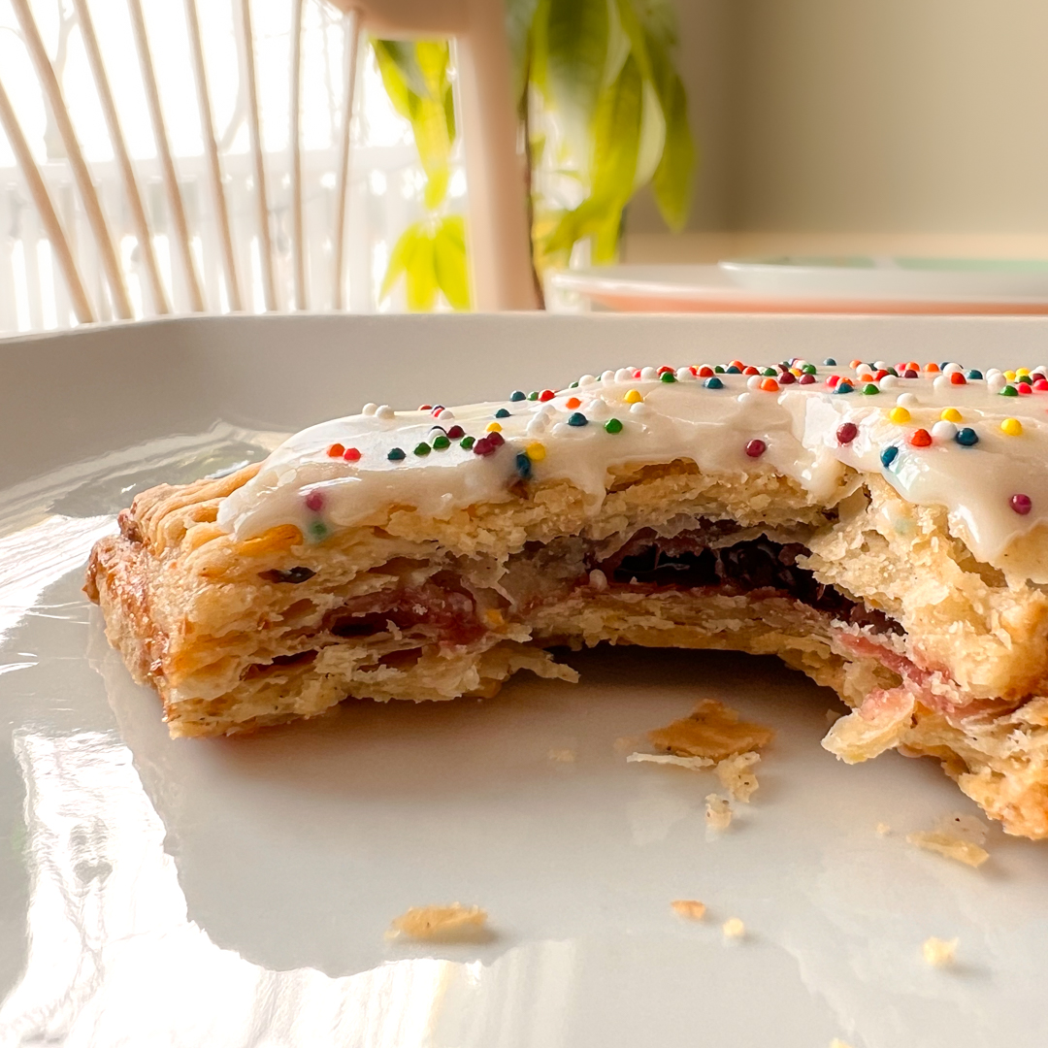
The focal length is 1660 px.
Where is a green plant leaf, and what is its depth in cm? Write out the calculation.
Pixel: (675, 158)
Opposite edges: (675, 73), (675, 230)
Size in pixels = 230 - 73 = 157 px
True size ≈ 9.0 cm
Depth = focal length * true size / size in pixels = 1660 * 9.0 / 157 = 95.2 cm
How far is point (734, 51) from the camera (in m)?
0.99
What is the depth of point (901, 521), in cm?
43.8
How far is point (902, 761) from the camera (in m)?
0.44
